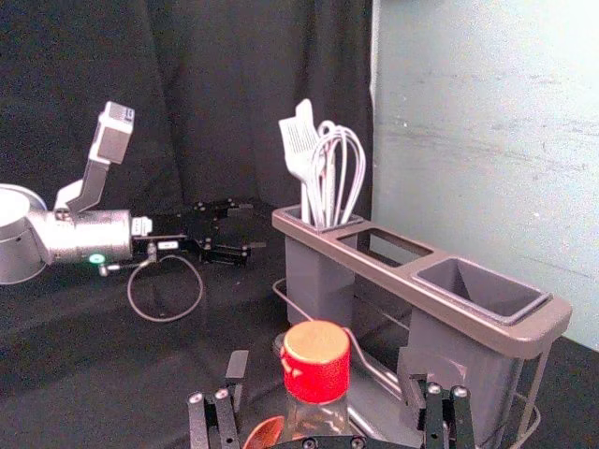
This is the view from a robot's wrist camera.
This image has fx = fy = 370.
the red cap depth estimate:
0.154 m
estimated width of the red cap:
0.029 m
